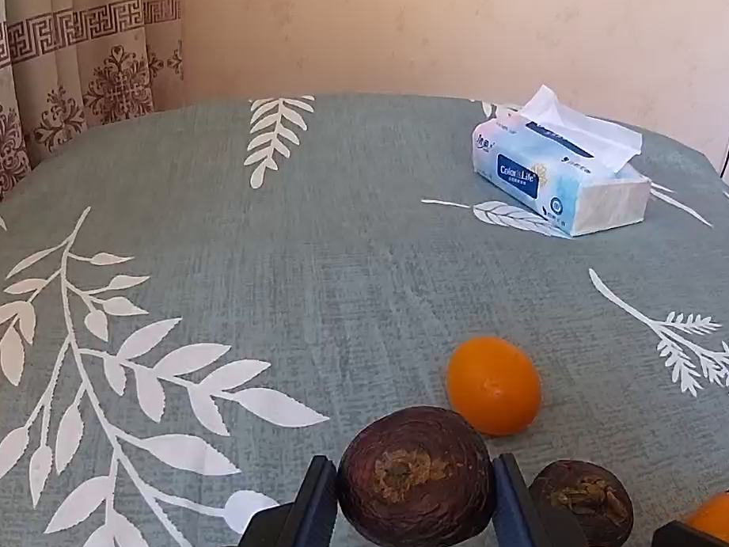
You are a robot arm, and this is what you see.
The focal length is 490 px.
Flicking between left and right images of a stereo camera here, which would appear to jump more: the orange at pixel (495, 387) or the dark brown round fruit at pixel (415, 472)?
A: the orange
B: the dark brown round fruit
B
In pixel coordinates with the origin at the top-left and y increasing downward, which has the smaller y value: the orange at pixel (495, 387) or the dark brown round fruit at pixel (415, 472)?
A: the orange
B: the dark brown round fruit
A
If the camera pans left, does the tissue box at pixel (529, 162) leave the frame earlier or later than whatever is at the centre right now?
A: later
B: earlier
B
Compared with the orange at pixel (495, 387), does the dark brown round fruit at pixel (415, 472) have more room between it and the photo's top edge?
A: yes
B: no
A
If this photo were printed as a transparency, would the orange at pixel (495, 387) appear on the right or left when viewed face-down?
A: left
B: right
A
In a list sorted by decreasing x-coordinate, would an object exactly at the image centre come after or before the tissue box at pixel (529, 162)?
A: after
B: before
A
